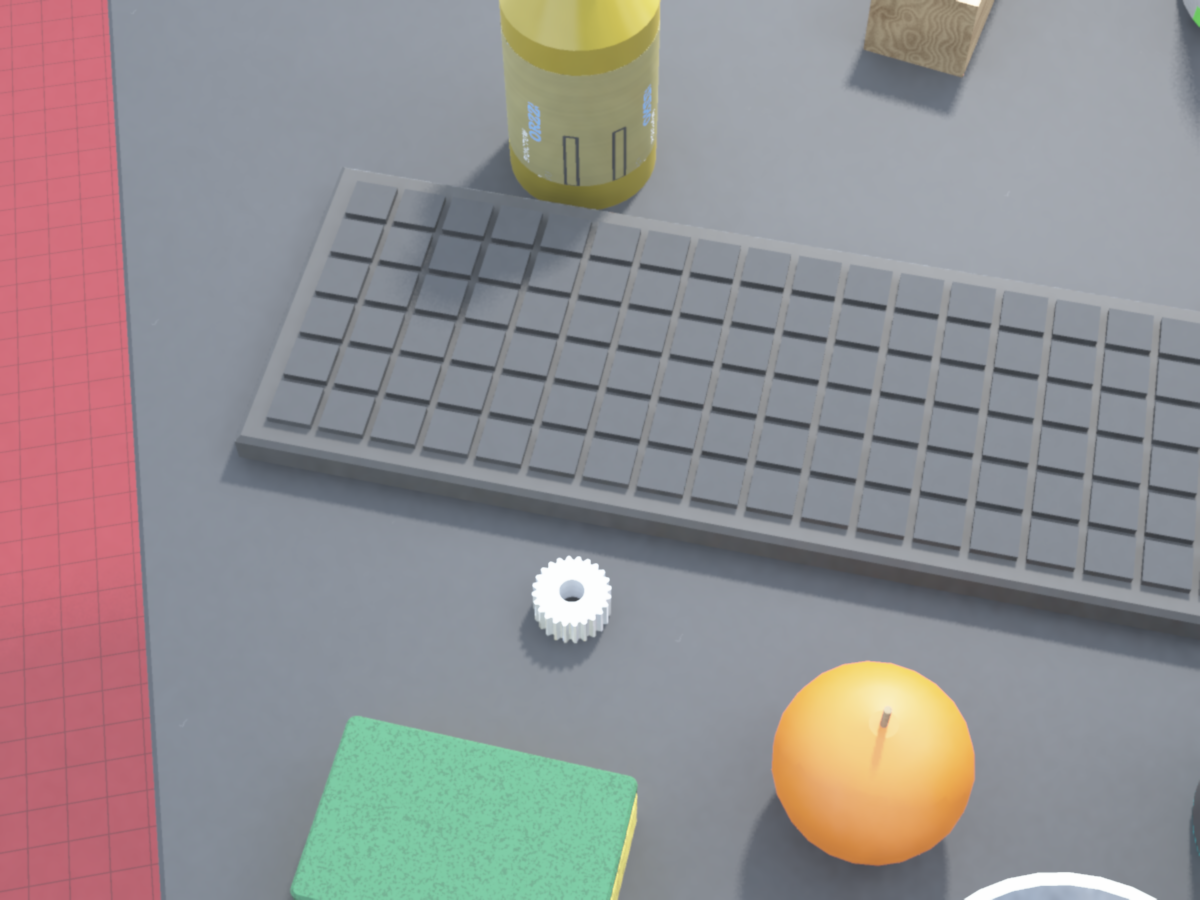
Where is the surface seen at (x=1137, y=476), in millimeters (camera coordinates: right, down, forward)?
(184, 9, 634)

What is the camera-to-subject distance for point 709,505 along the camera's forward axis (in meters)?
0.63

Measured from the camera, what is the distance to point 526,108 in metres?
0.68

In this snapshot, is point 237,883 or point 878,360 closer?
point 237,883

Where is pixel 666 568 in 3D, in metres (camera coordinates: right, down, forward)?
(0.023, 0.041, 0.636)

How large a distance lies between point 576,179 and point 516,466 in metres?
0.13

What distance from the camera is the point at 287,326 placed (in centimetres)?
67.5

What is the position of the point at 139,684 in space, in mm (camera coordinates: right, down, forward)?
(-411, 209, 1652)

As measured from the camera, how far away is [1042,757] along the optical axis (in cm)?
59.7

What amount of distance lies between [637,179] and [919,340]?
0.13 meters

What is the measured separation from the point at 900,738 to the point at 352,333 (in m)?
0.25

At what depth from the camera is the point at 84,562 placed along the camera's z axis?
171.9 cm

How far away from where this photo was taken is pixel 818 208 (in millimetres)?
721

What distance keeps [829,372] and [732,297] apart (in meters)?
0.05

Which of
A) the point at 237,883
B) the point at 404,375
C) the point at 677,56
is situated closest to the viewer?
the point at 237,883

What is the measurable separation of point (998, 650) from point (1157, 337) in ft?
0.45

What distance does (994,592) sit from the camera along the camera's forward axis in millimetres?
621

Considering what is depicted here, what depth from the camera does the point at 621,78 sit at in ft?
2.18

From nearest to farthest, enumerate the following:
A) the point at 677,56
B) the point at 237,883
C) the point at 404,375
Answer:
1. the point at 237,883
2. the point at 404,375
3. the point at 677,56

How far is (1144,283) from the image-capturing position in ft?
2.30

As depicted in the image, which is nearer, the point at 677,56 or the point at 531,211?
the point at 531,211

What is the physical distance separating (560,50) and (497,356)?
11.0cm
